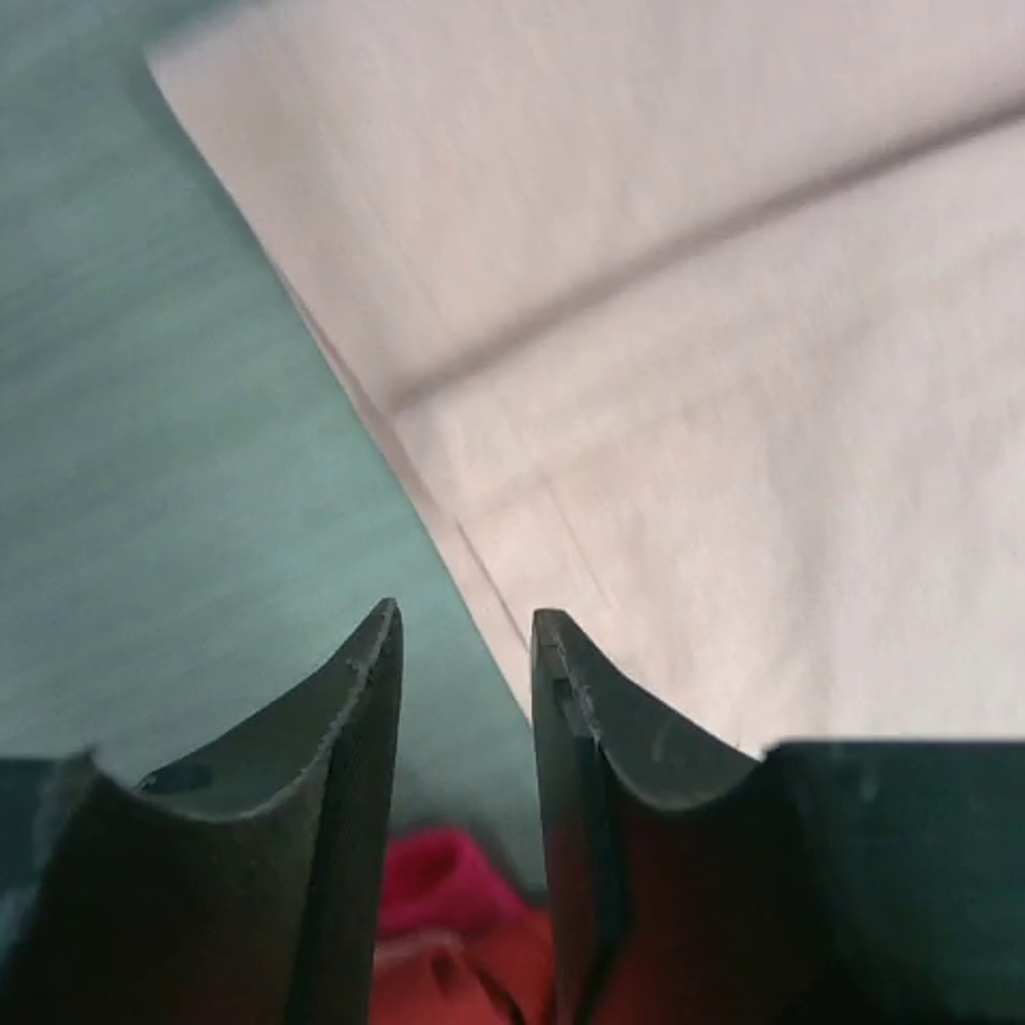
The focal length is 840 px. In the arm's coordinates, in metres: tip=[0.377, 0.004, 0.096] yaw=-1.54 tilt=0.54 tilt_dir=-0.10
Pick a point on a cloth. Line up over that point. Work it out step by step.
Cloth: pixel (737, 321)
Spot straight below the gripper: (451, 485)
Error right in the image ≈ 0.074 m
Error up in the image ≈ 0.043 m
Image right, in the arm's axes = (cos(yaw), sin(yaw)) = (cos(-1.54), sin(-1.54)) = (0.031, -1.000)
Image up, in the arm's axes = (-sin(yaw), cos(yaw)) = (1.000, 0.031)
Move = error right × image right + error up × image up = 0.074 × (0.031, -1.000) + 0.043 × (1.000, 0.031) = (0.045, -0.073) m
Target = tip + move = (0.377, 0.004) + (0.045, -0.073) = (0.422, -0.069) m
Distance to move = √(0.045² + (-0.073)²) = 0.086 m
Lined up before the move (within 0.02 m)? 0.086 ≥ 0.02, so no
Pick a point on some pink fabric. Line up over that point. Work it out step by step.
Pink fabric: pixel (443, 885)
Spot straight below the gripper: (451, 485)
Error right in the image ≈ -0.005 m
Error up in the image ≈ -0.119 m
Image right, in the arm's axes = (cos(yaw), sin(yaw)) = (cos(-1.54), sin(-1.54)) = (0.031, -1.000)
Image up, in the arm's axes = (-sin(yaw), cos(yaw)) = (1.000, 0.031)
Move = error right × image right + error up × image up = -0.005 × (0.031, -1.000) + (-0.119) × (1.000, 0.031) = (-0.119, 0.001) m
Target = tip + move = (0.377, 0.004) + (-0.119, 0.001) = (0.258, 0.005) m
Distance to move = √((-0.119)² + 0.001²) = 0.119 m
Lined up before the move (within 0.02 m)? 0.119 ≥ 0.02, so no
